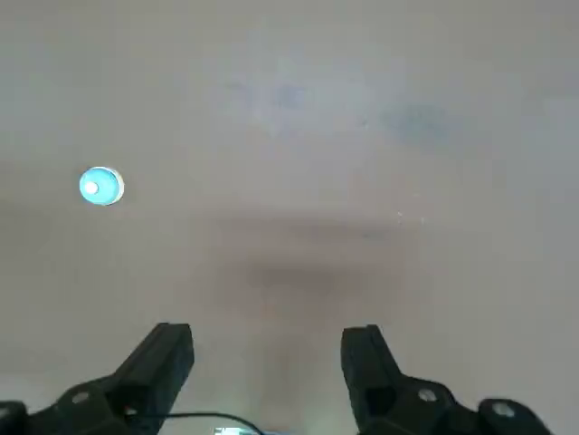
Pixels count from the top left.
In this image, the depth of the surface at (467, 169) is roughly 56.3 centimeters.
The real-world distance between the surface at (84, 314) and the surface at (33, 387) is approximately 19.1 centimeters.
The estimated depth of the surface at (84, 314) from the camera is 63.0 centimeters.
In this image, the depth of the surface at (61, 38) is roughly 53.5 centimeters.
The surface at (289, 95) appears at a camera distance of 54.5 centimeters.
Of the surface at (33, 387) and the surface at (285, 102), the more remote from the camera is the surface at (33, 387).
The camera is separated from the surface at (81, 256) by 60.7 centimeters.
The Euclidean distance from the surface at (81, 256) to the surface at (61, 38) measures 35.0 centimeters.
